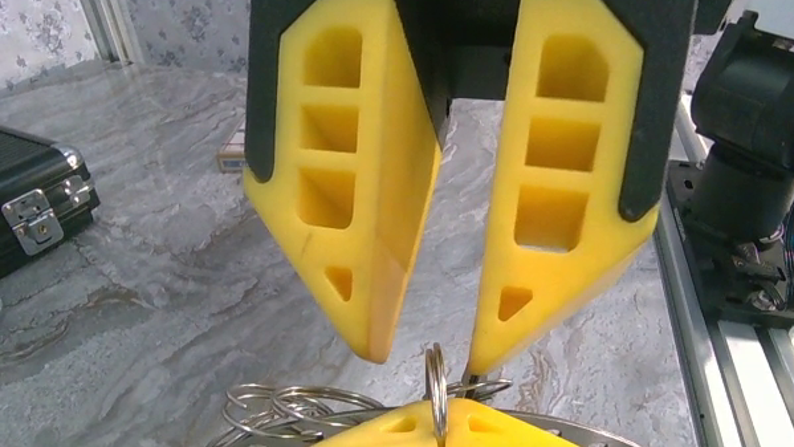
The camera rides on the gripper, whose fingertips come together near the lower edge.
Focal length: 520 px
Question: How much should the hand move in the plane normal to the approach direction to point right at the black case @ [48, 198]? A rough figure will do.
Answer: 0.26 meters left; 0.06 meters down.

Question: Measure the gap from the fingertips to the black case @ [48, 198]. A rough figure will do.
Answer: 0.37 meters.

